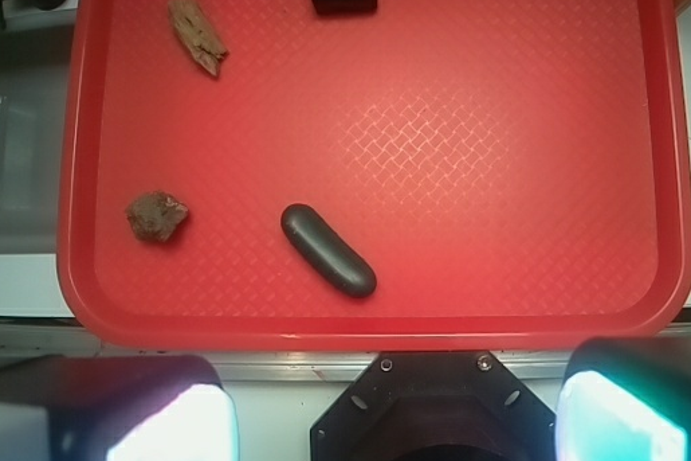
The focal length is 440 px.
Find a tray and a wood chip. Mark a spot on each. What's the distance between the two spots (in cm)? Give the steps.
Tray: pixel (376, 325), depth ≈ 28.1 cm
Wood chip: pixel (197, 32), depth ≈ 30.1 cm
Difference across the image ≈ 23.3 cm
Depth difference = 30.1 - 28.1 = 2.0 cm
Straight-line distance = √(difference across the image² + depth difference²) = √(23.3² + 2.0²) = 23.4 cm
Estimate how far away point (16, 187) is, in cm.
31.7
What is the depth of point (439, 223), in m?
0.293
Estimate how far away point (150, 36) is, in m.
0.311
